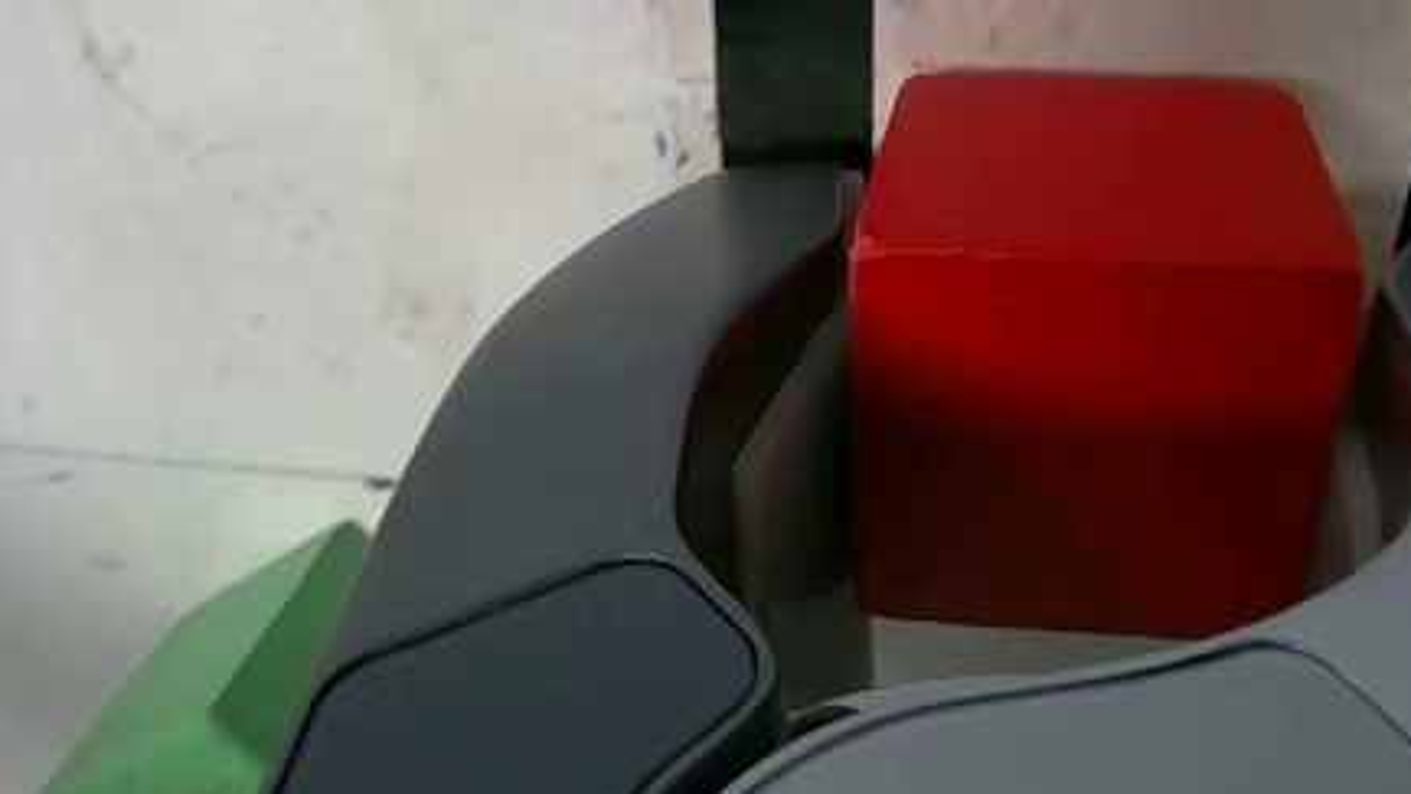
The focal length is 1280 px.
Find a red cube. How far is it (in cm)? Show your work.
Pixel: (1105, 276)
Edge pixels: (855, 348), (1354, 362)
Apparent span = √((1354 - 855)² + (362 - 348)²) = 499 px
Real span ≈ 3.9 cm
Depth = focal length × real span / apparent span = 1280 × 3.9 / 499 = 10.0 cm
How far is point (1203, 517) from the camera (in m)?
0.105
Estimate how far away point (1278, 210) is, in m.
0.103
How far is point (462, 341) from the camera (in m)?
0.168
